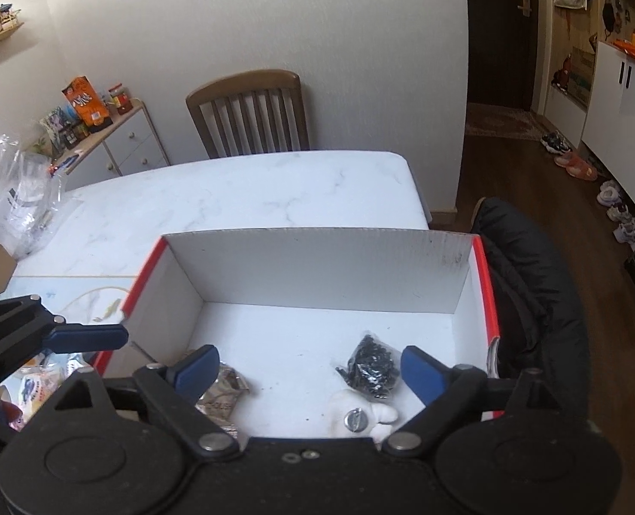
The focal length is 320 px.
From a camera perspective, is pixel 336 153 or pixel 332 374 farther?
pixel 336 153

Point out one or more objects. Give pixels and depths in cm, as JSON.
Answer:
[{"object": "bench", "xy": [233, 196], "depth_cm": 50.0}]

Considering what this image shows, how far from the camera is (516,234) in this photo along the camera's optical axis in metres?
0.322

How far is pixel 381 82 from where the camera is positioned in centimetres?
101.3

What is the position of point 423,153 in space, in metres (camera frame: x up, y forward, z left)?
(0.427, 1.205, -0.430)

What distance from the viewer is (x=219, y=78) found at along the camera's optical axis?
104.8 cm

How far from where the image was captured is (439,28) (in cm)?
81.6

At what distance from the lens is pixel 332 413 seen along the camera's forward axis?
0.758 ft

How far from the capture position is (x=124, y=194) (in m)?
0.593

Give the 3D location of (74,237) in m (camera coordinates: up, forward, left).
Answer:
(0.049, 0.526, 0.504)

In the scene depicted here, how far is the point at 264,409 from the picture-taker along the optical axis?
0.855ft

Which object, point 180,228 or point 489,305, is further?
point 180,228

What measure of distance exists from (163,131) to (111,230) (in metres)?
0.944

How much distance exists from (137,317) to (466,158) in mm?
2041

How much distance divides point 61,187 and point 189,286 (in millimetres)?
666

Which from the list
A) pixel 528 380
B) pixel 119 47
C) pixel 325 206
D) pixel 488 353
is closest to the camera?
pixel 528 380

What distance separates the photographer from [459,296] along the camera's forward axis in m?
0.274

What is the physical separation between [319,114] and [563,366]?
3.774 ft
